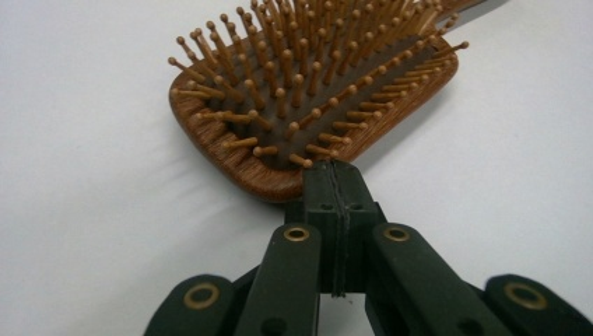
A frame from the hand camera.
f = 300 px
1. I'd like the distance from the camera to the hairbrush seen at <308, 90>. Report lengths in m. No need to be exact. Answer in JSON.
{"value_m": 0.11}
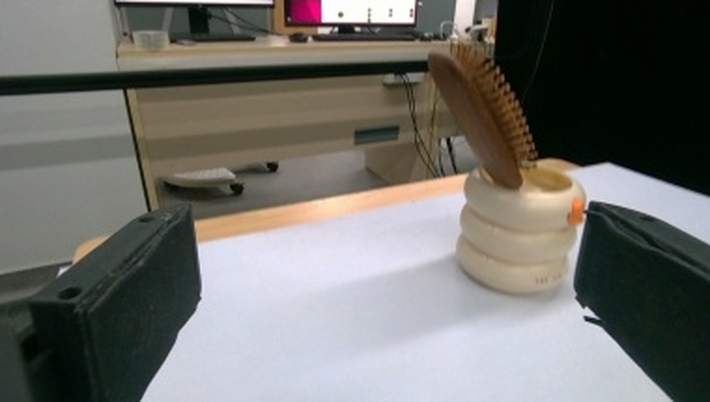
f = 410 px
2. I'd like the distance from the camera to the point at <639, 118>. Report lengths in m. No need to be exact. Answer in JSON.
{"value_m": 1.40}
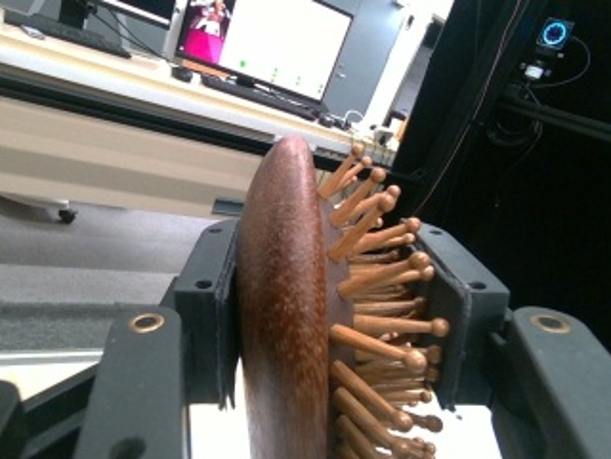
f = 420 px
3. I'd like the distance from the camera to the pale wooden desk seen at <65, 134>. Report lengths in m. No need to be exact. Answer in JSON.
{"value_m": 1.11}
